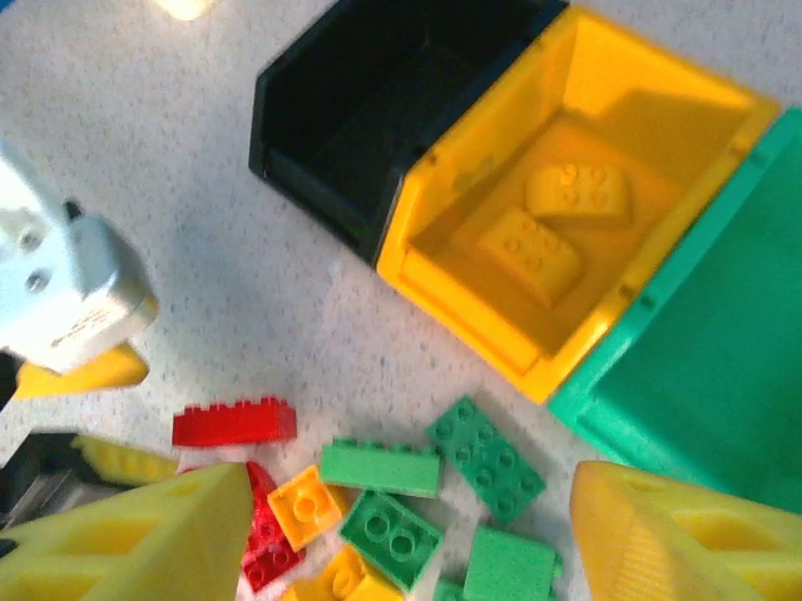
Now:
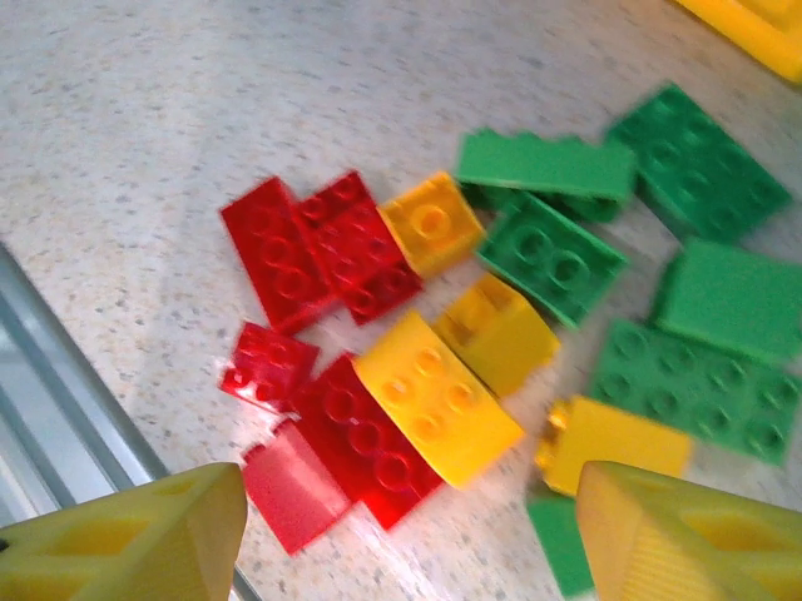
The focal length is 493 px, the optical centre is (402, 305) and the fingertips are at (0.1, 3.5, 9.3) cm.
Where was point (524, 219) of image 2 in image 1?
[370, 503]
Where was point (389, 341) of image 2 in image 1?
out of view
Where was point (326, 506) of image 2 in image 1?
out of view
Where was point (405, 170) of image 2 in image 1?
[291, 448]
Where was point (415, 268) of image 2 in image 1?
[294, 547]
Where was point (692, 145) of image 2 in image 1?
[480, 448]
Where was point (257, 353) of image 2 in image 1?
out of view
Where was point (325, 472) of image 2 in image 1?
out of view
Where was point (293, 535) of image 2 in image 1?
out of view
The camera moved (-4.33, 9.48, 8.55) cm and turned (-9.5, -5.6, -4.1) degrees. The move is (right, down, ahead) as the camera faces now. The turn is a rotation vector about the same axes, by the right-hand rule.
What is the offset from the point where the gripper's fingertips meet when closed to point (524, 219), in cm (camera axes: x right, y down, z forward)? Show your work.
In image 1: (370, 503)
Lens distortion: small
Without the rotation = (370, 503) rotated by (9.5, 5.6, 4.1) degrees = (408, 412)
Shift in y = 412 - 219 = 193 px
Pixels from centre = 412 - 305 = 107 px
Depth = (focal length * move down - pixels from centre * move ahead) / shift = (493 * 9.48 - 107 * 8.55) / 193 = (4673.64 - 914.85) / 193 = 3758.79 / 193 = 19.5 cm
Right of the camera = (x - centre x) * depth / focal length = (524 - 402) * 19.5 / 493 = 4.8 cm
Down from the camera = (y - centre y) * depth / focal length = (219 - 305) * 19.5 / 493 = -3.4 cm
From the fingertips = (right, down, depth) - fingertips = (4.8, -3.4, 19.5) - (0.1, 3.5, 9.3) = (4.7, -6.9, 10.2) cm
Is that point where the fingertips would close? no
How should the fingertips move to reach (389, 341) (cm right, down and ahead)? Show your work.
In image 1: out of view, so can't triangulate
Depth by eye ~ 18.0 cm
Right of the camera = (x - centre x) * depth / focal length = (389 - 402) * 18.0 / 493 = -0.5 cm
Down from the camera = (y - centre y) * depth / focal length = (341 - 305) * 18.0 / 493 = 1.3 cm
From the fingertips = (right, down, depth) - fingertips = (-0.5, 1.3, 18.0) - (0.1, 3.5, 9.3) = (-0.6, -2.2, 8.7) cm
Is that point where the fingertips would close? no
